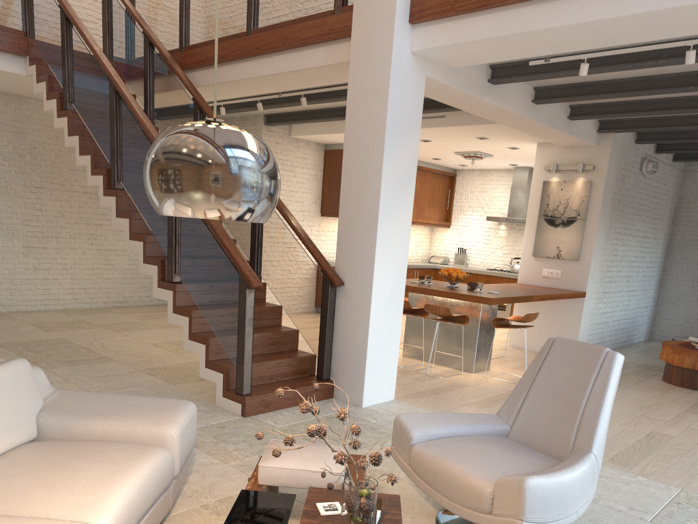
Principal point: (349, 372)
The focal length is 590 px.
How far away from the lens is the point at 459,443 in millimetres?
3175

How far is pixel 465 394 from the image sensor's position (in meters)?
5.84

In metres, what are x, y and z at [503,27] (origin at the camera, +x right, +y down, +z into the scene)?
(1.06, -2.38, 4.10)

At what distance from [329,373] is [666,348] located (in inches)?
170

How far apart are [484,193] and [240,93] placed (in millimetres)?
6333

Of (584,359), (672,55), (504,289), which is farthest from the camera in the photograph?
(504,289)

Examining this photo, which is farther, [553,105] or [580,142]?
[580,142]

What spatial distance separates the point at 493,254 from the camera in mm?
11684

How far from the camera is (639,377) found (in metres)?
7.25

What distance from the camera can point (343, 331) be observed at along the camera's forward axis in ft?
17.0

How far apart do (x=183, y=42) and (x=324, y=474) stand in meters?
6.30

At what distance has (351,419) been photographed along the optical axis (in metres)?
4.81

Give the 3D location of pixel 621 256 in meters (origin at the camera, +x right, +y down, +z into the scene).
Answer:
(3.92, -1.67, 8.55)

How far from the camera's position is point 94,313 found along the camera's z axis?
871 cm

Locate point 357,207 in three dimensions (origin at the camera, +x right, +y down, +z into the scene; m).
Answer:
(0.07, -1.37, 4.91)

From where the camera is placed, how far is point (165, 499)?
2.89 metres

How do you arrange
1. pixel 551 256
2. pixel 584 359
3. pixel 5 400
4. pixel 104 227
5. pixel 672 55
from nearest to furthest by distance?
1. pixel 5 400
2. pixel 584 359
3. pixel 672 55
4. pixel 551 256
5. pixel 104 227

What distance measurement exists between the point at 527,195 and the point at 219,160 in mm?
10575

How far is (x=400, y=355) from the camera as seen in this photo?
293 inches

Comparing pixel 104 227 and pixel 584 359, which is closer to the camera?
pixel 584 359

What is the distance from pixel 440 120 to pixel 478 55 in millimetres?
2976

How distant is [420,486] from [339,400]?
2.29 m

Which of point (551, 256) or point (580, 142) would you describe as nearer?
point (580, 142)
